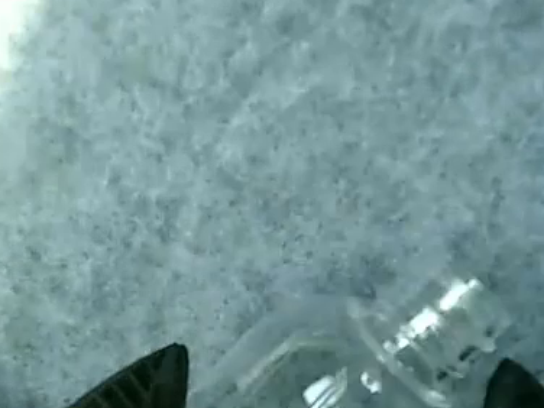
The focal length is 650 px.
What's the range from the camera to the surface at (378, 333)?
13.3 cm
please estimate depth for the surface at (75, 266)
13.2 cm
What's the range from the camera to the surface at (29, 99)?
12.4 cm
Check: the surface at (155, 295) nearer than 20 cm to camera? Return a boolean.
true
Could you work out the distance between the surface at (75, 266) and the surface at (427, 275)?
7.1 cm
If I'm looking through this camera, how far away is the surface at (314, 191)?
12.6 cm
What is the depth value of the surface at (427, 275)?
12.9 cm
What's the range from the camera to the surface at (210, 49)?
12.0 cm
